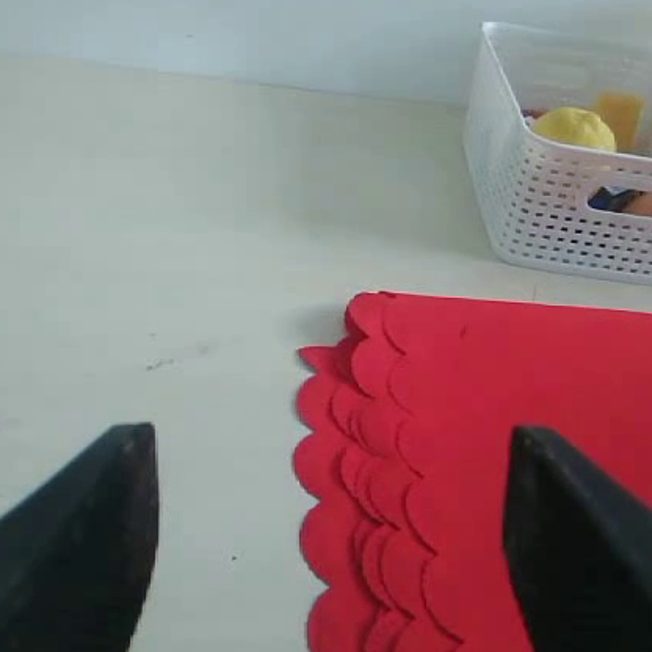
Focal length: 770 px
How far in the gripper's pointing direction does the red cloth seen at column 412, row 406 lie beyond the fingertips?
~8.7 in
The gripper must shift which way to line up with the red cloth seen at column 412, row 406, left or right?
Right
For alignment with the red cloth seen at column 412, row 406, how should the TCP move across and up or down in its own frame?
1.5 in right; 4.6 in down
